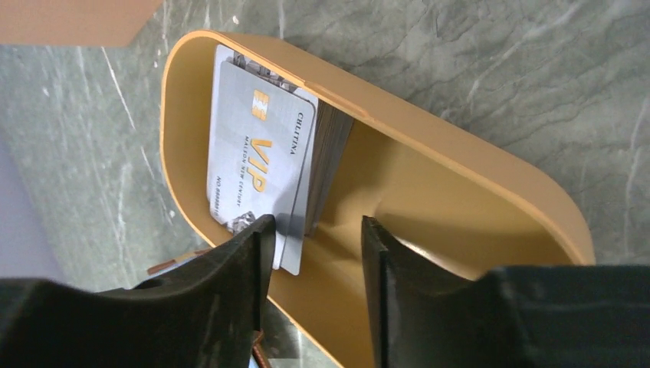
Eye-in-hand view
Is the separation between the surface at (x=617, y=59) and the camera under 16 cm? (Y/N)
Y
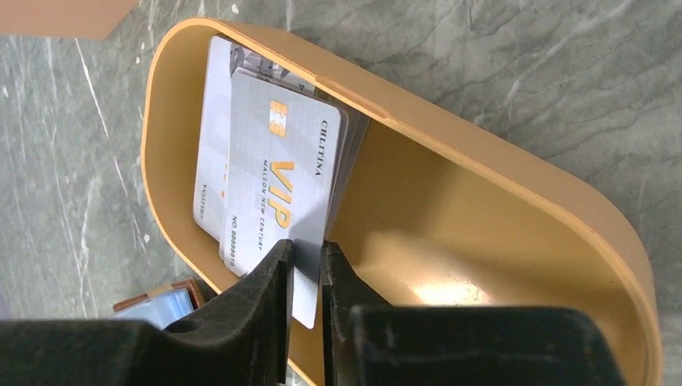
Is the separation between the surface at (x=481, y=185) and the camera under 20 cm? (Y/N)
Y
